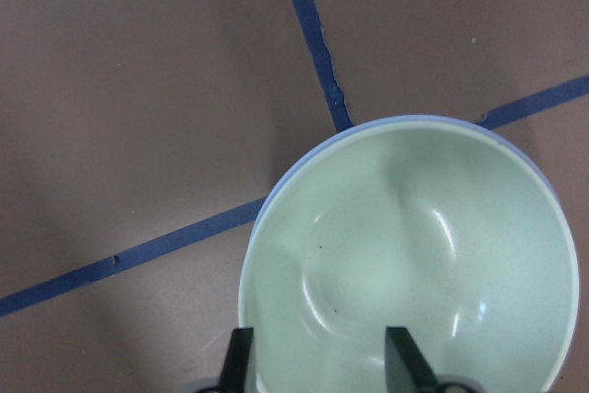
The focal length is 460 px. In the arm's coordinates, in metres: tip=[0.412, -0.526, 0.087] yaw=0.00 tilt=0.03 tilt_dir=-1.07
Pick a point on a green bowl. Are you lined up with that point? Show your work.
Green bowl: at (418, 223)
Spot straight below the gripper: (307, 282)
Gap right in the picture ~ 0.060 m
Gap up in the picture ~ 0.027 m
Picture right, in the arm's axes = (cos(yaw), sin(yaw)) = (cos(0.00), sin(0.00)) = (1.000, 0.000)
Picture up, in the arm's axes = (-sin(yaw), cos(yaw)) = (0.000, 1.000)
Move = gap right * picture right + gap up * picture up = 0.060 * (1.000, 0.000) + 0.027 * (0.000, 1.000) = (0.060, 0.027) m
Target = tip + move = (0.412, -0.526) + (0.060, 0.027) = (0.472, -0.499) m
Distance to move = sqrt(0.060**2 + 0.027**2) = 0.066 m
Lined up (within 0.02 m)? 0.066 >= 0.02, so no
